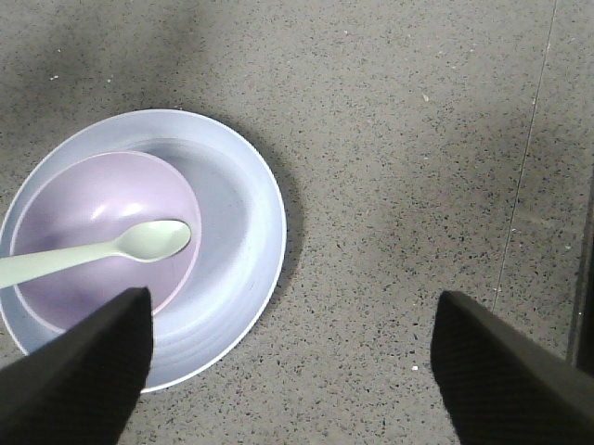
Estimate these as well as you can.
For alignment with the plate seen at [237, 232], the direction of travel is left.
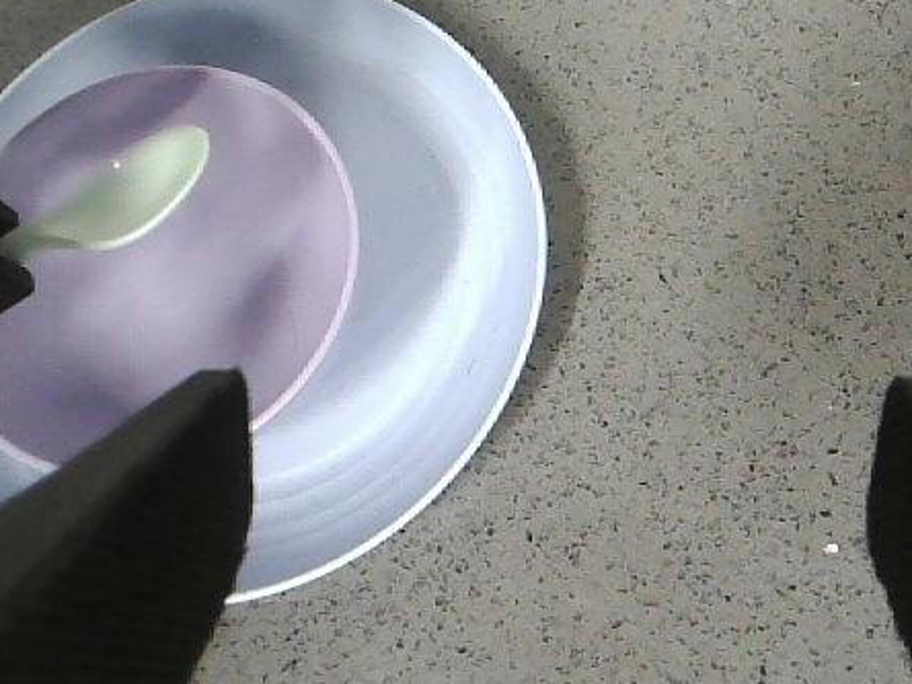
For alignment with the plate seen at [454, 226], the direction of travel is left.
